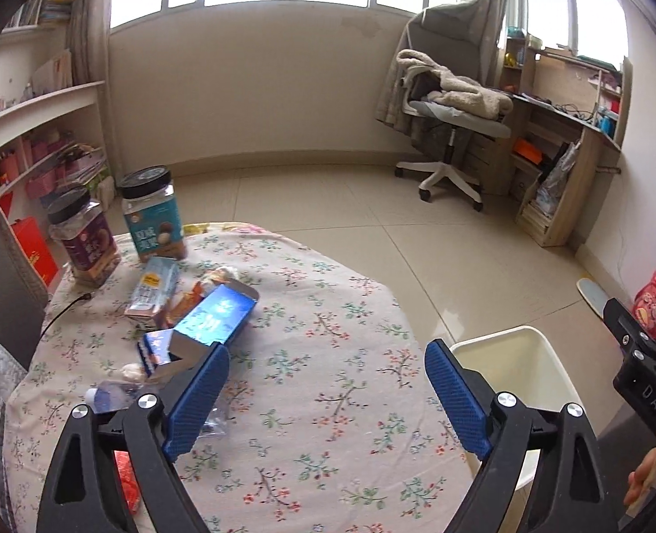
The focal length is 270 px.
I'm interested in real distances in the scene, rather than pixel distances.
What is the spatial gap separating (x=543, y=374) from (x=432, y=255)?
0.661m

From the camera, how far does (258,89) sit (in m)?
1.241

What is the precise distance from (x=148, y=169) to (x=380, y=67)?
1.475m

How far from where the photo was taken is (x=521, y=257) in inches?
39.11

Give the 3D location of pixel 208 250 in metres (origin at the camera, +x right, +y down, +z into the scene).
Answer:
(-0.215, -0.029, 0.453)

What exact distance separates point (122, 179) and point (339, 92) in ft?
4.590

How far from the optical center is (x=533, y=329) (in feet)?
1.130

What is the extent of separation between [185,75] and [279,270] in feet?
4.654

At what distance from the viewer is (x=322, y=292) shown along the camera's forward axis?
1.297ft

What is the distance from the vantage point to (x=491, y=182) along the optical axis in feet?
4.906

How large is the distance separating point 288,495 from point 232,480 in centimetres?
5.6

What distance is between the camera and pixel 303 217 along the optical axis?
1099 millimetres

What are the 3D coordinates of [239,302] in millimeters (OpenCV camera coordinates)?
(-108, 44, 319)

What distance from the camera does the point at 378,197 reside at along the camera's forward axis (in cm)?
128.9

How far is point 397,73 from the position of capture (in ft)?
3.936

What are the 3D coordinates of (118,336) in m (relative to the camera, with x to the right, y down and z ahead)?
(-0.303, 0.099, 0.297)

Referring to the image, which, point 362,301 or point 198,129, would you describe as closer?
point 362,301

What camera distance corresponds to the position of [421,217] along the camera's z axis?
116.8 cm

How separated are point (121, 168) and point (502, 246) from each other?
2.106 metres

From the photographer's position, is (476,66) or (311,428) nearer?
(311,428)

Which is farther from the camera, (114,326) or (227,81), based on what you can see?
(227,81)

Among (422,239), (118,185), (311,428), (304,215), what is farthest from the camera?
(118,185)

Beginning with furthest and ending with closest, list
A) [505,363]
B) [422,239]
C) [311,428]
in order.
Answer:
[422,239], [505,363], [311,428]
